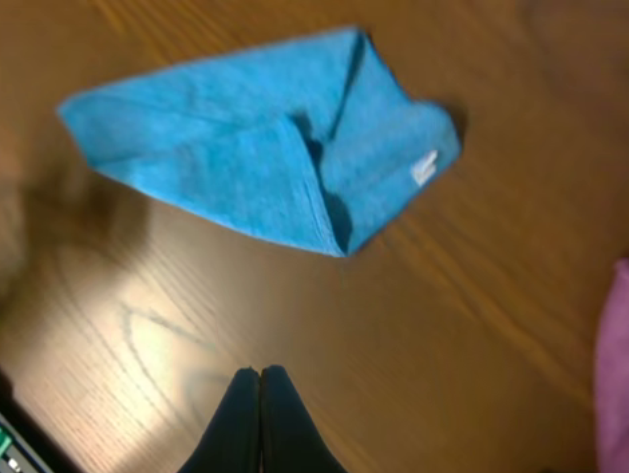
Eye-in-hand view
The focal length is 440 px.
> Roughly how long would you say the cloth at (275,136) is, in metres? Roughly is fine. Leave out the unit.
0.30
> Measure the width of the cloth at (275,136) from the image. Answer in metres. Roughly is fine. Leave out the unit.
0.19
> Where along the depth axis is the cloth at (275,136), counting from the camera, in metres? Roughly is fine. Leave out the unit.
0.41
